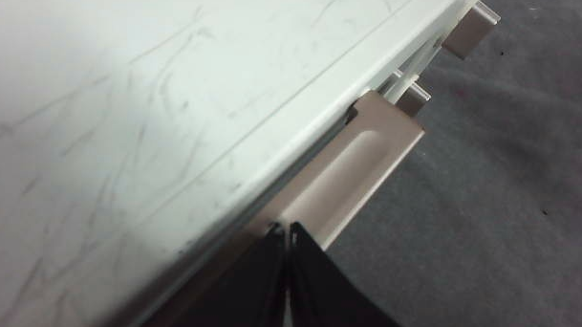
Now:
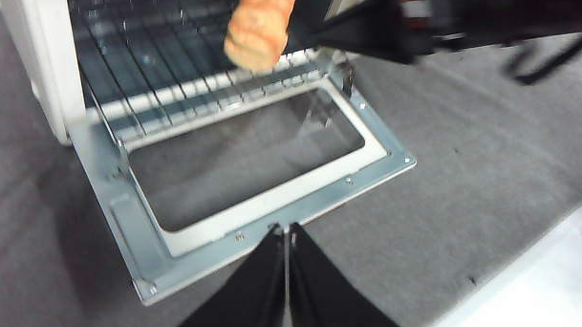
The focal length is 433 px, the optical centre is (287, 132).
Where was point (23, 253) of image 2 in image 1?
out of view
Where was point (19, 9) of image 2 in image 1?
out of view
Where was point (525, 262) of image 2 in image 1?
out of view
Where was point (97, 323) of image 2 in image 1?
out of view
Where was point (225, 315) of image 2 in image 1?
on the gripper
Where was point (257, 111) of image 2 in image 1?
hidden
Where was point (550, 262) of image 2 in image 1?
out of view
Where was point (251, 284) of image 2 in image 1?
on the gripper
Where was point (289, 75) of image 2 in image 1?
hidden
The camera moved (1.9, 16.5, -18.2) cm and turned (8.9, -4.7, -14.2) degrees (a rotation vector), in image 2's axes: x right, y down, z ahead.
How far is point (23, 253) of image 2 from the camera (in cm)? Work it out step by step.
Same point in image 1: out of view, so can't triangulate
Estimated depth ~ 34.0 cm
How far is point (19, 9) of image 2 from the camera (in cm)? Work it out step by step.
Same point in image 1: out of view, so can't triangulate
Estimated depth ~ 26.4 cm
